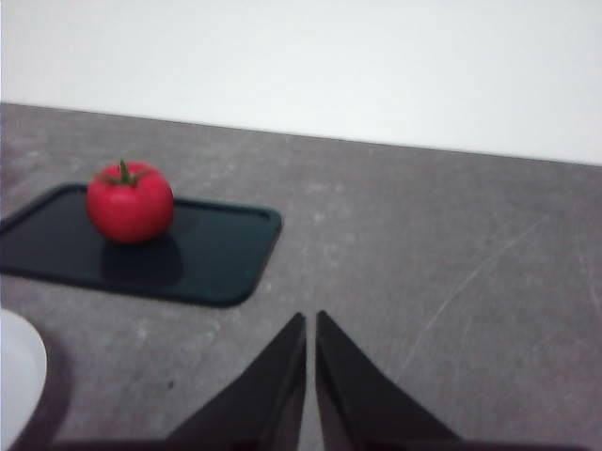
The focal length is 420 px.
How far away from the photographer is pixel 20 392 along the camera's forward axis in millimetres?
264

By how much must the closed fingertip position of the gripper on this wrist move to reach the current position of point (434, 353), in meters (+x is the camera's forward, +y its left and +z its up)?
(0.197, -0.094, -0.068)

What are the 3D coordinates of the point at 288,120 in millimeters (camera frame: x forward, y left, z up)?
(721, 34, 177)

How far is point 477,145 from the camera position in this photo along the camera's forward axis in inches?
27.42

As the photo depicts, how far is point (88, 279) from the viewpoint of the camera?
0.357 metres

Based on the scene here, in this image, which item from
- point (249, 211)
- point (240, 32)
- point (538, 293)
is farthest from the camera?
point (240, 32)

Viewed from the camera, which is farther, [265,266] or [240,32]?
[240,32]

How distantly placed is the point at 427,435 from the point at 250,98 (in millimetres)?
699

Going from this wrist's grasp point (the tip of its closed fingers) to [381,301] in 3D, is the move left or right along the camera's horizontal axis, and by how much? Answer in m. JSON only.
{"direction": "right", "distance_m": 0.062}

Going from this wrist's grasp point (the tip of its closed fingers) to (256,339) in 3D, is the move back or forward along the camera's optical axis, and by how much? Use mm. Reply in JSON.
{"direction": "forward", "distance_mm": 198}

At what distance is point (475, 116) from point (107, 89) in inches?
24.39

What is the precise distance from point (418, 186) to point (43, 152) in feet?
1.705

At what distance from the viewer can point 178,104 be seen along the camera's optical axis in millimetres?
735

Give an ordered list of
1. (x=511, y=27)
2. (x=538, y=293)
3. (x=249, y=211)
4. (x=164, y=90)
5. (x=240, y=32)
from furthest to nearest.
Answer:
(x=164, y=90) > (x=240, y=32) > (x=511, y=27) > (x=249, y=211) > (x=538, y=293)

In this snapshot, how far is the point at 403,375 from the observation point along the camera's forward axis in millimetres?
301

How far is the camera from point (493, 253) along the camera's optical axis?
443mm

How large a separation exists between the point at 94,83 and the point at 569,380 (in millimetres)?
790

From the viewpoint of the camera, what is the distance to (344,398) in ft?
0.254

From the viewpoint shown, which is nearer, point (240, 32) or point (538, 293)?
point (538, 293)

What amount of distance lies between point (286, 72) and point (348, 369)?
656 mm

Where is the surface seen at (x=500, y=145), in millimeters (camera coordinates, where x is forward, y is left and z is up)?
(692, -313, 129)

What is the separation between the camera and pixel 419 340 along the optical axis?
1.087 ft

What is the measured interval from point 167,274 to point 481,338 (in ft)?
0.873

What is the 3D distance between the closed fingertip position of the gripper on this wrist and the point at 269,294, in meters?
0.247

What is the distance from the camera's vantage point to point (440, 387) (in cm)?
29.4

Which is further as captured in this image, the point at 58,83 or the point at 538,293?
the point at 58,83

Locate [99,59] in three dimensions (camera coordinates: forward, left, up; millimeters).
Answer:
(716, 351, 277)
